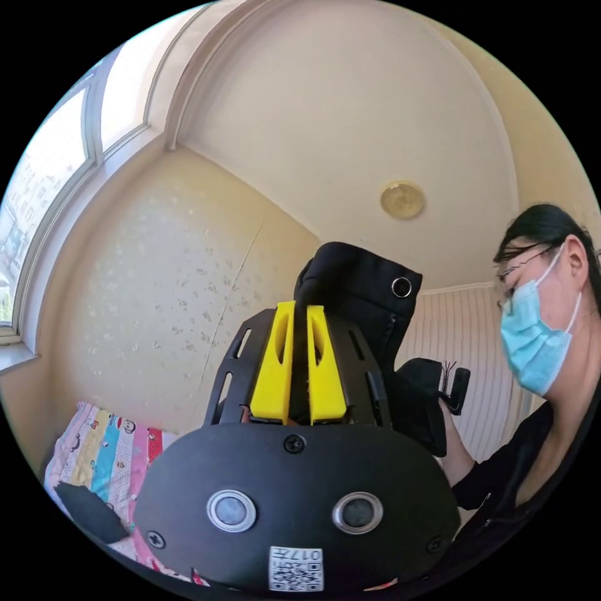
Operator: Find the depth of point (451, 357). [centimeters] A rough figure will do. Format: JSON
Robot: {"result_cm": 177}
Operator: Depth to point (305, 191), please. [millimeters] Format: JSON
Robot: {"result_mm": 1470}
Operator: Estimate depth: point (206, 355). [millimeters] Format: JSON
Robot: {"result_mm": 1145}
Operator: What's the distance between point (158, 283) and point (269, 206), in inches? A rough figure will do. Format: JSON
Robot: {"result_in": 49}
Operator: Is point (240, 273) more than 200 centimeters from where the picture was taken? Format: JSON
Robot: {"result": false}
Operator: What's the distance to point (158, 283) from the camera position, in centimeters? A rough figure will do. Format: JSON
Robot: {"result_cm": 96}
